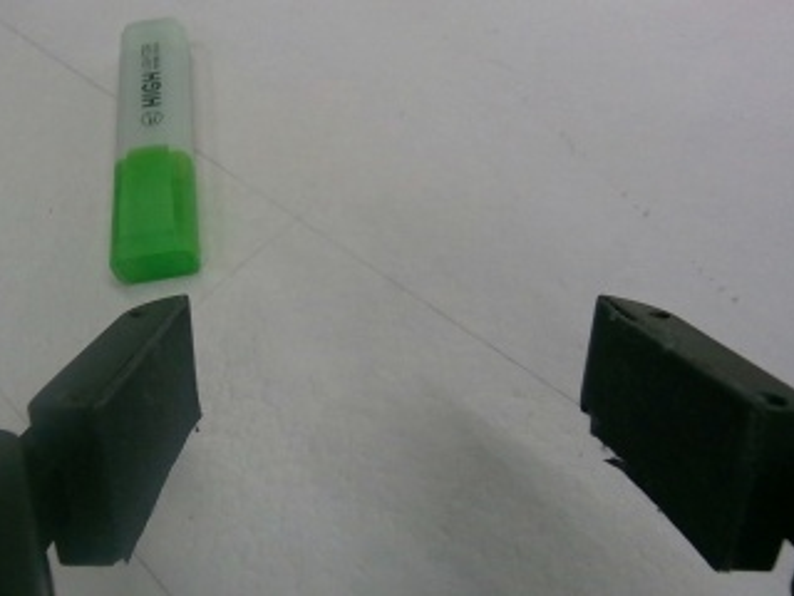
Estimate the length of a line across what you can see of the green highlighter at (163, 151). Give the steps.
Real size ≈ 2.3 cm
Edges: (117, 151), (192, 151)
Size in the image = 192 - 117 = 75 px
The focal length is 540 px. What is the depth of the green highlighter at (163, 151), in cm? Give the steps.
Depth = focal length * real size / size in the image = 540 * 2.3 / 75 = 16.6 cm
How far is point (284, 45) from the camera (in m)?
0.222
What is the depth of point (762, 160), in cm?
18.3
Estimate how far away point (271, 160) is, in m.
0.185
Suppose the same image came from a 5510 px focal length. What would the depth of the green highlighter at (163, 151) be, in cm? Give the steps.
Depth = focal length * real size / size in the image = 5510 * 2.3 / 75 = 169.0 cm
